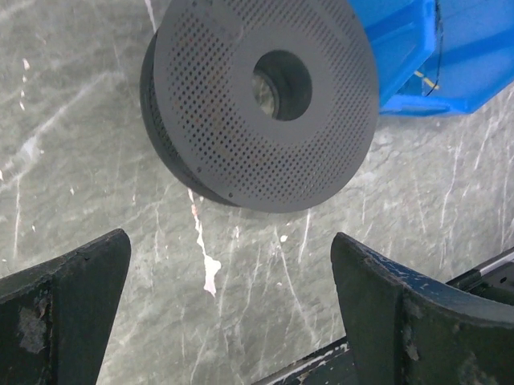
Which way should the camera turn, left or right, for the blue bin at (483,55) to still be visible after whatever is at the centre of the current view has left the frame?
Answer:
right
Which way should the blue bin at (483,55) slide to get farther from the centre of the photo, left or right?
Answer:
right
